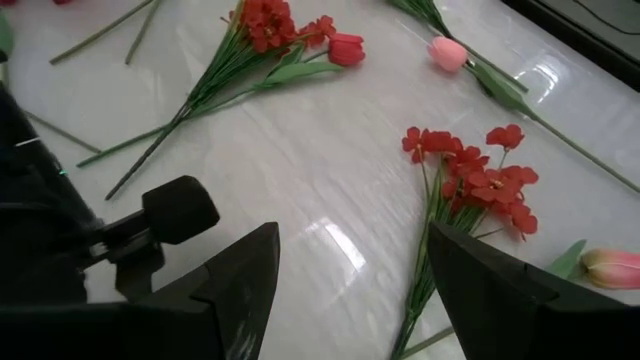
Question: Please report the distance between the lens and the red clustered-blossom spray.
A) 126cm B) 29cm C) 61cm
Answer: B) 29cm

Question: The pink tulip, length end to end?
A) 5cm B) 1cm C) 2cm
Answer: A) 5cm

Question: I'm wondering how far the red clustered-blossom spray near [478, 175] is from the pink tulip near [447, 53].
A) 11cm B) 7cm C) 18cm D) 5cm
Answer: C) 18cm

